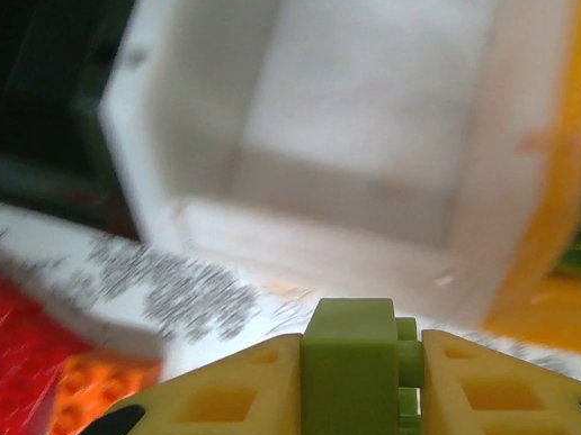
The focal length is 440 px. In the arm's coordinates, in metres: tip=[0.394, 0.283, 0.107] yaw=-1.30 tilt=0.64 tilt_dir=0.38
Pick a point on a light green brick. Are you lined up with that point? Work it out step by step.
Light green brick: at (348, 350)
Where the gripper would land if lowered straight down: (360, 354)
Offset right in the picture ~ -0.001 m
Offset up in the picture ~ 0.002 m
Picture right, in the arm's axes = (cos(yaw), sin(yaw)) = (cos(-1.30), sin(-1.30)) = (0.267, -0.964)
Picture up, in the arm's axes = (-sin(yaw), cos(yaw)) = (0.964, 0.267)
Move = offset right * picture right + offset up * picture up = -0.001 * (0.267, -0.964) + 0.002 * (0.964, 0.267) = (0.002, 0.001) m
New position = tip + move = (0.394, 0.283) + (0.002, 0.001) = (0.396, 0.284) m
Distance to move = sqrt(0.002**2 + 0.001**2) = 0.002 m
Lined up (within 0.02 m)? 0.002 < 0.02, so yes
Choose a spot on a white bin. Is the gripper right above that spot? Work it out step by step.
White bin: at (295, 239)
Where the gripper would land if lowered straight down: (360, 354)
Offset right in the picture ~ -0.025 m
Offset up in the picture ~ 0.029 m
Picture right, in the arm's axes = (cos(yaw), sin(yaw)) = (cos(-1.30), sin(-1.30)) = (0.267, -0.964)
Picture up, in the arm's axes = (-sin(yaw), cos(yaw)) = (0.964, 0.267)
Move = offset right * picture right + offset up * picture up = -0.025 * (0.267, -0.964) + 0.029 * (0.964, 0.267) = (0.021, 0.032) m
New position = tip + move = (0.394, 0.283) + (0.021, 0.032) = (0.415, 0.315) m
Distance to move = sqrt(0.021**2 + 0.032**2) = 0.038 m
Lined up (within 0.02 m)? 0.038 >= 0.02, so no
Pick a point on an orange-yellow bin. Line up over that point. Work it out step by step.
Orange-yellow bin: at (578, 143)
Where the gripper would land if lowered straight down: (360, 354)
Offset right in the picture ~ 0.055 m
Offset up in the picture ~ 0.048 m
Picture right, in the arm's axes = (cos(yaw), sin(yaw)) = (cos(-1.30), sin(-1.30)) = (0.267, -0.964)
Picture up, in the arm's axes = (-sin(yaw), cos(yaw)) = (0.964, 0.267)
Move = offset right * picture right + offset up * picture up = 0.055 * (0.267, -0.964) + 0.048 * (0.964, 0.267) = (0.061, -0.040) m
New position = tip + move = (0.394, 0.283) + (0.061, -0.040) = (0.455, 0.243) m
Distance to move = sqrt(0.061**2 + (-0.040)**2) = 0.073 m
Lined up before moving (within 0.02 m)? 0.073 >= 0.02, so no
